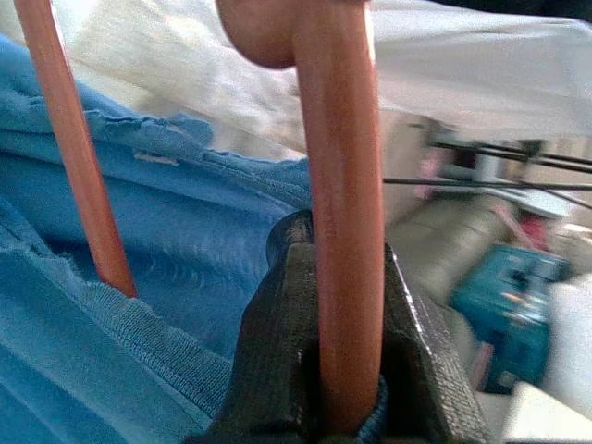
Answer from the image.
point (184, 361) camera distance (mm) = 85
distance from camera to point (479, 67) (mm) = 528
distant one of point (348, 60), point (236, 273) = point (236, 273)
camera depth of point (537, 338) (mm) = 957
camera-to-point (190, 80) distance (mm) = 817
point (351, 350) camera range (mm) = 55
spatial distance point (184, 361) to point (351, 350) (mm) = 46
